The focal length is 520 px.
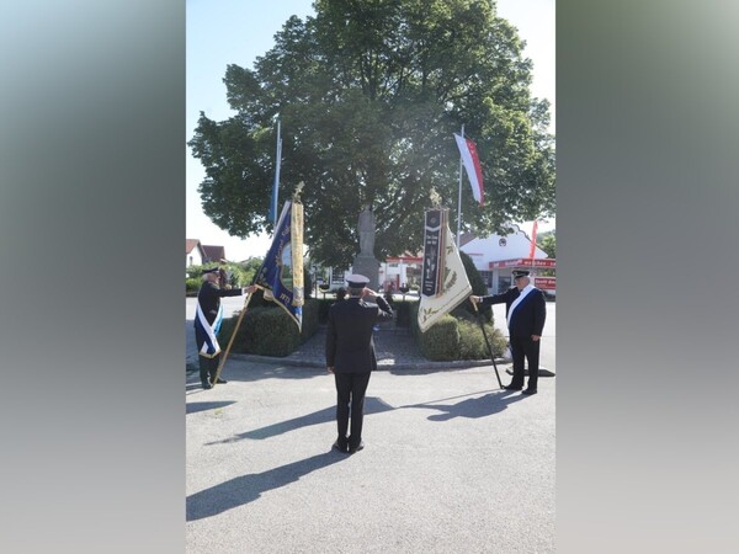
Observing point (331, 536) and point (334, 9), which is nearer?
point (331, 536)

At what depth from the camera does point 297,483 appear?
4.35m

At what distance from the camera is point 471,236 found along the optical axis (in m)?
43.2

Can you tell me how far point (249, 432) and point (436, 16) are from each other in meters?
14.3

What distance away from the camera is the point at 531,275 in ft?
28.2

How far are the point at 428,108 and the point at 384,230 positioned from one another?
16.3ft

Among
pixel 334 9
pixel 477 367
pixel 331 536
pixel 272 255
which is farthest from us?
pixel 334 9

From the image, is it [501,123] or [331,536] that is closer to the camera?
[331,536]

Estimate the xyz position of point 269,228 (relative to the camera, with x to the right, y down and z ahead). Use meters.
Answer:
(-3.66, -1.77, 18.82)

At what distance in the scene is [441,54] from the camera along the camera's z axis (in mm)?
15682

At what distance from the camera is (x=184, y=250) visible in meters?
2.11

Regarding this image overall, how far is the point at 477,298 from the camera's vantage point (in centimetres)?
789

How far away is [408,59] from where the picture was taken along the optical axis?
54.1ft

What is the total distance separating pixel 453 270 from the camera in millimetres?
8083

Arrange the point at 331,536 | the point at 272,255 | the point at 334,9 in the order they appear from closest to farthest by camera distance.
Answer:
the point at 331,536
the point at 272,255
the point at 334,9

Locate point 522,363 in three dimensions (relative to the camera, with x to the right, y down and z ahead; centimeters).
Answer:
(241, 137, 812)

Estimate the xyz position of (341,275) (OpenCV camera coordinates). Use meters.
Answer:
(-1.26, -0.08, 23.57)

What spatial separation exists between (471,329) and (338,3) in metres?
10.9

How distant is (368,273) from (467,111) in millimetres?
5864

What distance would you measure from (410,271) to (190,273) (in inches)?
823

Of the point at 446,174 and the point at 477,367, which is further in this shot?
the point at 446,174

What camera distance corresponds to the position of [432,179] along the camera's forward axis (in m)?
15.9

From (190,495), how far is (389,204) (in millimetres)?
15301
